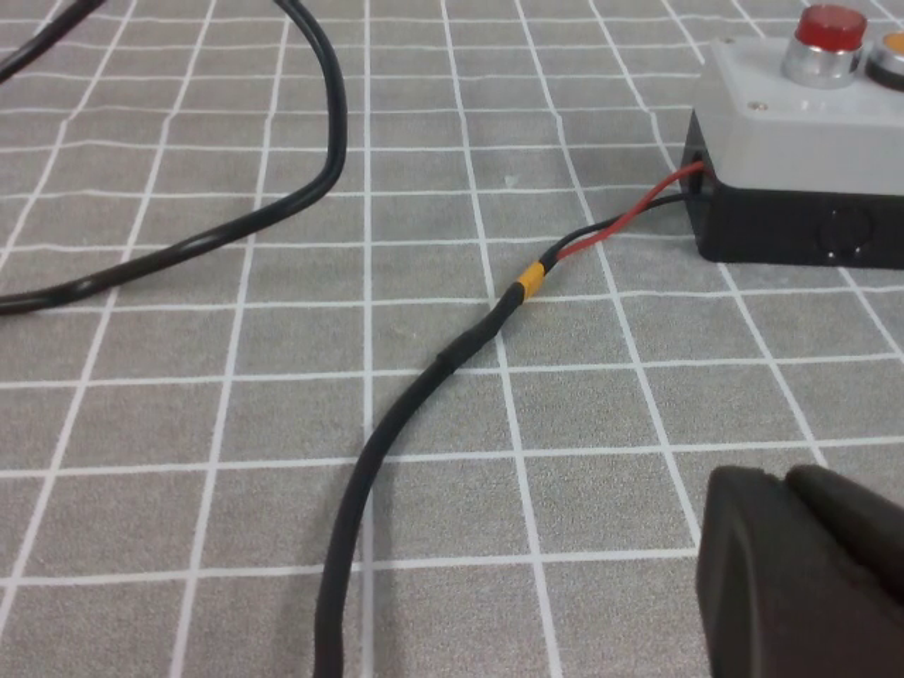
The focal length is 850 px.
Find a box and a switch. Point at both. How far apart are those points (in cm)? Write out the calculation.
Box: pixel (791, 134), depth: about 31.7 cm
Switch: pixel (829, 28), depth: about 31.5 cm
Difference in the image plane: about 4.0 cm
Depth difference = 31.7 - 31.5 = 0.2 cm
Straight-line distance = sqrt(difference in the image plane^2 + depth difference^2) = sqrt(4.0^2 + 0.2^2) = 4.0 cm
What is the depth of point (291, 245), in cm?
36.3
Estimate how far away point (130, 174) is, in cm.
40.3
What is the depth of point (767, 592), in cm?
8.6
